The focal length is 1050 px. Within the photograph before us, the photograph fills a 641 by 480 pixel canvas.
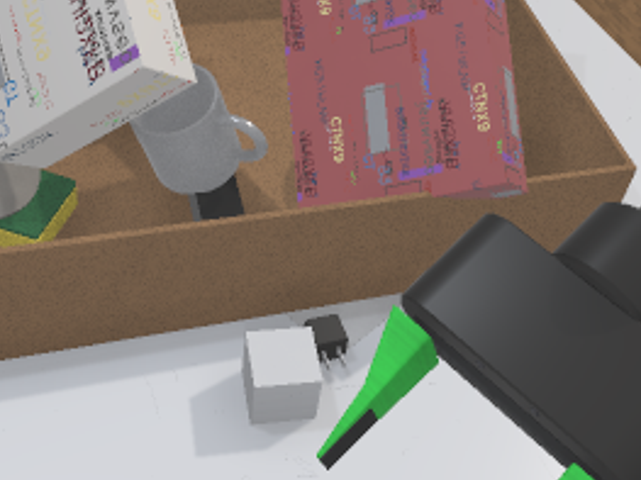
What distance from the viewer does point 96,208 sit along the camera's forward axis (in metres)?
0.926

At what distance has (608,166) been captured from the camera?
899 mm

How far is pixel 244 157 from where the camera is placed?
88.2cm

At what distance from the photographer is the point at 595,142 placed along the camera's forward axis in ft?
2.996

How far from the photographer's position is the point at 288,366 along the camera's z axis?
2.552 ft

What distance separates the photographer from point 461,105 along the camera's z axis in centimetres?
81.2

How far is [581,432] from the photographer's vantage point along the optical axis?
0.454m

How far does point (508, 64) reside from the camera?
84.1cm

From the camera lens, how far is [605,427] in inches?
17.82
